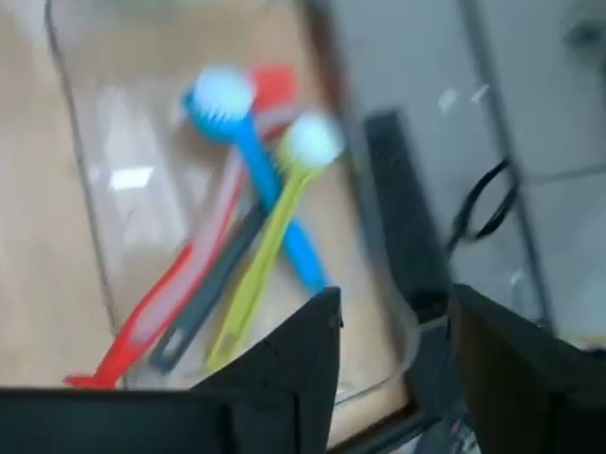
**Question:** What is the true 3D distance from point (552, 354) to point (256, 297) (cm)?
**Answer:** I get 28.1cm.

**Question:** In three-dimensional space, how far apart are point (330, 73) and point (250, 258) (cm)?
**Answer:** It's about 17.6cm.

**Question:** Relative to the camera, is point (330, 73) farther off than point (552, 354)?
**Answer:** yes

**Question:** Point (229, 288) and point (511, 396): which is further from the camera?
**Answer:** My answer is point (229, 288).

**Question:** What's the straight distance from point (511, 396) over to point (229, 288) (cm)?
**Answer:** roughly 27.8cm

